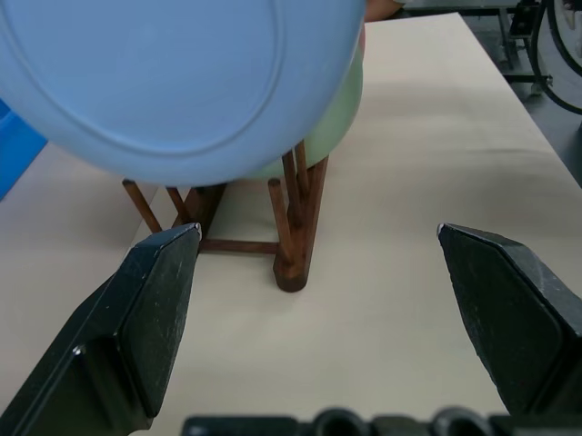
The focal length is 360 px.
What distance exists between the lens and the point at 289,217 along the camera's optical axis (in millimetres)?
290

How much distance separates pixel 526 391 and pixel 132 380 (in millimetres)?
74

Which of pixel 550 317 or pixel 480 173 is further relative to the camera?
pixel 480 173

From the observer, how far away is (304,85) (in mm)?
156

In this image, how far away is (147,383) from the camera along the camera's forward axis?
6.7 centimetres

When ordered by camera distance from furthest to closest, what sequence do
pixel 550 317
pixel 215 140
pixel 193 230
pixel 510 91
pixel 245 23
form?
pixel 510 91, pixel 215 140, pixel 245 23, pixel 193 230, pixel 550 317

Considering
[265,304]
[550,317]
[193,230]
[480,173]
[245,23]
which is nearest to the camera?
[550,317]

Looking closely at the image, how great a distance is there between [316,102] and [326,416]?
0.456ft

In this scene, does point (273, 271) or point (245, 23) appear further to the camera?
point (273, 271)

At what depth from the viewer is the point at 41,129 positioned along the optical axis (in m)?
0.183

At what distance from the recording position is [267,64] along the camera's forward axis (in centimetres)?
14.9

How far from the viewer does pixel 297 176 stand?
298 mm

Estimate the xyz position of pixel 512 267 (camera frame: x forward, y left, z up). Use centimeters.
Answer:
(7.1, -4.4, -0.9)

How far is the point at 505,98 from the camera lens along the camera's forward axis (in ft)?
1.349

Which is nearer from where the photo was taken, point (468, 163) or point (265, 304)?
point (265, 304)

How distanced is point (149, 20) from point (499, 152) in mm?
333

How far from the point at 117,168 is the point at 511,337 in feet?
0.635

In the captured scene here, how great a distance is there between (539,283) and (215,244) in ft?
0.844

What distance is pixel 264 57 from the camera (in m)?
0.147

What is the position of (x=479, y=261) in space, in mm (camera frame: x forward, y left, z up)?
(82, -44, -9)

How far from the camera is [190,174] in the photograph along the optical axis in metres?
0.194

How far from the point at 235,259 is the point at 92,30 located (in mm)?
191

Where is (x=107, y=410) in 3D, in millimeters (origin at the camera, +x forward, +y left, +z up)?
(61, 32, -33)
